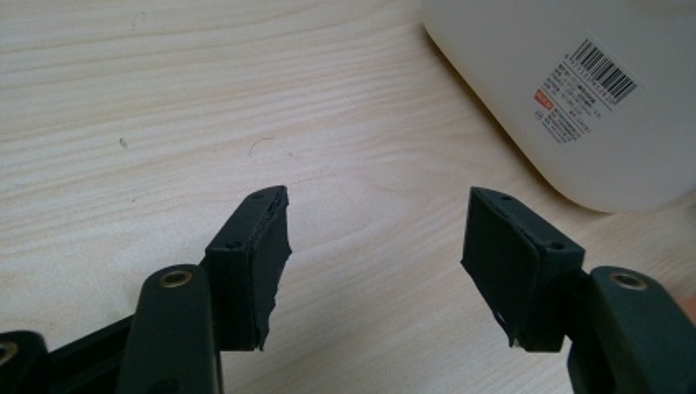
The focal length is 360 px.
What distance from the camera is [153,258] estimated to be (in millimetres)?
128

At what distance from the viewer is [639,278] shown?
6.7cm

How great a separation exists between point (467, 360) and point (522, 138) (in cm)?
10.2

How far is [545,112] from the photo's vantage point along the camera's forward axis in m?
0.149

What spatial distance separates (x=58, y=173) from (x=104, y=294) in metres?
0.056

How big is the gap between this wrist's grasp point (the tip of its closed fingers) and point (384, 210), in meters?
0.040

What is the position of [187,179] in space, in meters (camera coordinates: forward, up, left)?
(0.146, 0.007, 0.066)

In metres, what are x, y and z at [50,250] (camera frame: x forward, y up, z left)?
(0.124, -0.019, 0.105)

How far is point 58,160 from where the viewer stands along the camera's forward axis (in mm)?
142

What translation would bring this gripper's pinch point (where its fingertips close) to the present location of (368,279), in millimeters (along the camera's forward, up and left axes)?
(23, -24, 2)

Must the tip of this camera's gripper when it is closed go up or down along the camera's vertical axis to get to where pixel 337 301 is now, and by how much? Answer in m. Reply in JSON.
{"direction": "down", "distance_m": 0.031}

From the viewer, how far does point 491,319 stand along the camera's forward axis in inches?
5.41

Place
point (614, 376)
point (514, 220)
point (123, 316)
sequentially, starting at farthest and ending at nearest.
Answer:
point (123, 316)
point (514, 220)
point (614, 376)

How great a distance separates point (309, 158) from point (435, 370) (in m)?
0.099

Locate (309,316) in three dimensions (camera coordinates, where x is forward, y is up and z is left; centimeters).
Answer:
(12.7, -4.2, 1.4)

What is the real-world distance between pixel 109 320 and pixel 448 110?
17.5cm

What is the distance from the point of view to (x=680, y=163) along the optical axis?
0.125 m

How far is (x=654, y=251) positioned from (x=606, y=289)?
0.459ft

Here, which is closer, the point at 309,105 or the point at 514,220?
the point at 514,220

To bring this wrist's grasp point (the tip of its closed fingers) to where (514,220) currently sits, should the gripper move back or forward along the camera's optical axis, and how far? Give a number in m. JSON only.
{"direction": "back", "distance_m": 0.032}

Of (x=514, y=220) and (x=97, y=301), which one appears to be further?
(x=97, y=301)

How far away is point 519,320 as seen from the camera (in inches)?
3.03

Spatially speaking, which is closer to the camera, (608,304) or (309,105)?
(608,304)

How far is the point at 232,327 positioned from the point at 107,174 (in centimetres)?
11.1

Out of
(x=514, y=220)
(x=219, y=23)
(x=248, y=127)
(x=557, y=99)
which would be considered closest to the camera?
(x=514, y=220)

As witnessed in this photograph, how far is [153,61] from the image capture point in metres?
0.175

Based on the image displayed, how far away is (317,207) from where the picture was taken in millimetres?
149
